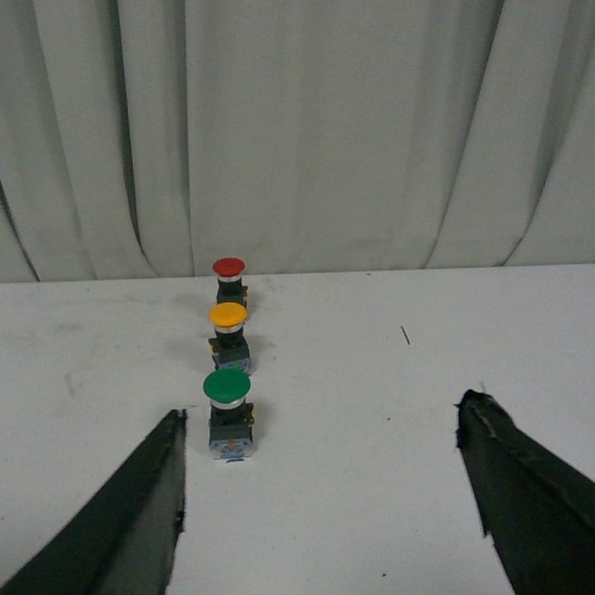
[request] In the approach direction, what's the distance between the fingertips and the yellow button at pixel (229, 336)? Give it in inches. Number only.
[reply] 13.0
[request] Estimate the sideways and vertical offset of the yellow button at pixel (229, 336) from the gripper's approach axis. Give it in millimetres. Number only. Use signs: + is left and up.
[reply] (40, -203)
